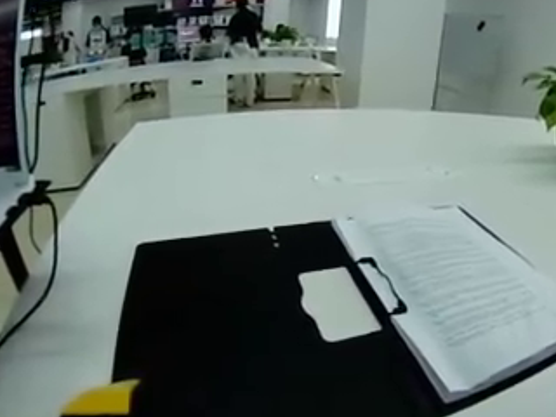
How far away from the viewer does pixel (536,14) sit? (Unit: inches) 85.9 in
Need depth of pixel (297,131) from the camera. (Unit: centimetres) 93.0 cm
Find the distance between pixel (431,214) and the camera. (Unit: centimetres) 50.6 cm
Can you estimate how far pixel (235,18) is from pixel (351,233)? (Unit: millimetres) 4417 mm
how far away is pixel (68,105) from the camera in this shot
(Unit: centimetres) 222.7 cm
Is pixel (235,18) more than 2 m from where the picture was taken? Yes
